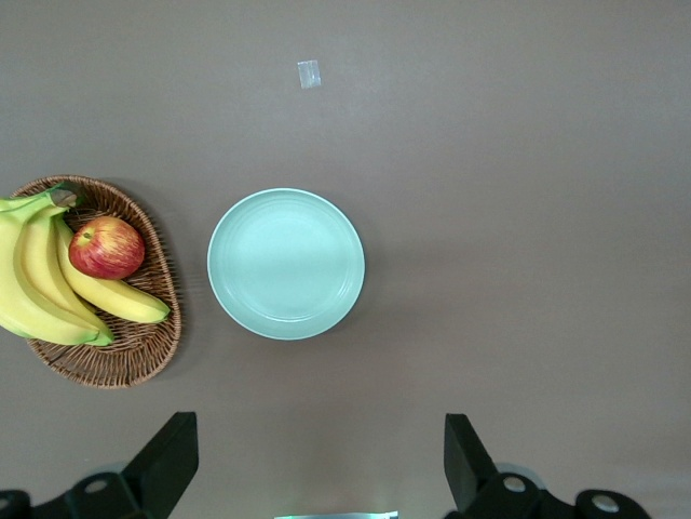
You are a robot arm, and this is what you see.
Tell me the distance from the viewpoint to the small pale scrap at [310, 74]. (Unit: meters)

0.502

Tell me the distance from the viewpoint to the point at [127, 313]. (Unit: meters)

0.512

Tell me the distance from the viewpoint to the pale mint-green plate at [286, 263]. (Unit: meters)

0.551

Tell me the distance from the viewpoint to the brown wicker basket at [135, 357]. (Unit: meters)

0.565

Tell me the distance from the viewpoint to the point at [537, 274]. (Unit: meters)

0.563

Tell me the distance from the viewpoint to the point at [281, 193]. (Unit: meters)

0.515

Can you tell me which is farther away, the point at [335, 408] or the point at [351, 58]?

point at [335, 408]

